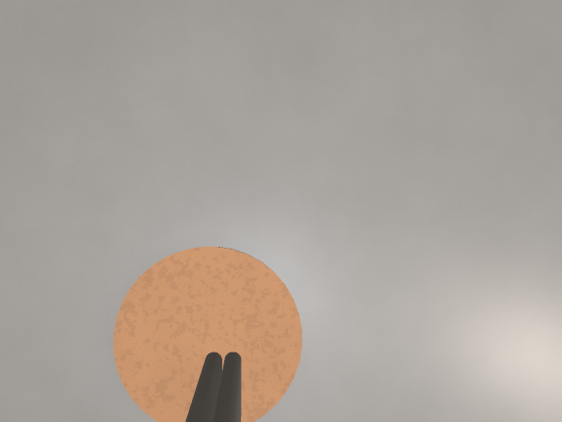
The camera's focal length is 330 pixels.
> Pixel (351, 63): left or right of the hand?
Right!
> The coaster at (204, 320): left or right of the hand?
Left!
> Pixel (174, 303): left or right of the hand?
Left!
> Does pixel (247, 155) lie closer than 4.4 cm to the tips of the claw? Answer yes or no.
no
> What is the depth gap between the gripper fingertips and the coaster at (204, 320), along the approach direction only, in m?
Around 0.048 m forward.
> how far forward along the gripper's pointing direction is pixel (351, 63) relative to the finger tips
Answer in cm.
Still 6.8 cm.
